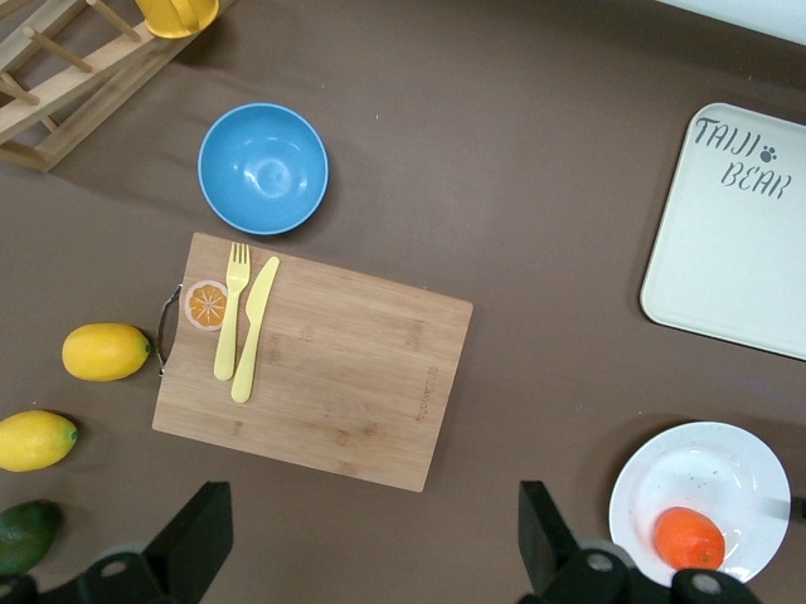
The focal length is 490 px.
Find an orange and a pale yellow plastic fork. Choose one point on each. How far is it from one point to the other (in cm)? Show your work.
Orange: pixel (689, 541), depth ≈ 55.8 cm
Pale yellow plastic fork: pixel (239, 254), depth ≈ 54.8 cm
Offset in the image plane ≈ 61.1 cm
Depth offset = 55.8 − 54.8 = 1.0 cm
Distance = √(offset in the image plane² + depth offset²) = √(61.1² + 1.0²) = 61.1 cm
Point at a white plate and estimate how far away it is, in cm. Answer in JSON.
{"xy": [712, 468], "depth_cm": 60.7}
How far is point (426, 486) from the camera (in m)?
0.596
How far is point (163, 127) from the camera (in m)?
0.547
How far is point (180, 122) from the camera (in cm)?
54.7
